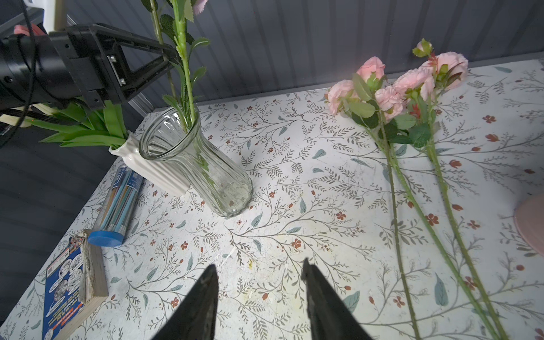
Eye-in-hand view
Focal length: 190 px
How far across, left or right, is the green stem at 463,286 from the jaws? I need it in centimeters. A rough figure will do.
My estimate is 25 centimeters right.

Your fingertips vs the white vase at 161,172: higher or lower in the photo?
In the photo, the fingertips appear lower than the white vase at 161,172.

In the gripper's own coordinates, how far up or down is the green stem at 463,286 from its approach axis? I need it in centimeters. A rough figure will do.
Shift 14 centimeters down.

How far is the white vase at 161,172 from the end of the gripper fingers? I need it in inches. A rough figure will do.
Around 16 inches to the white vase at 161,172.

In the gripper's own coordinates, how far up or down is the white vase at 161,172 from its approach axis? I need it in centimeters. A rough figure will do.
Move the gripper 11 centimeters down.

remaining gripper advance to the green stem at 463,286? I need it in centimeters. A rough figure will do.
Around 9 centimeters forward.

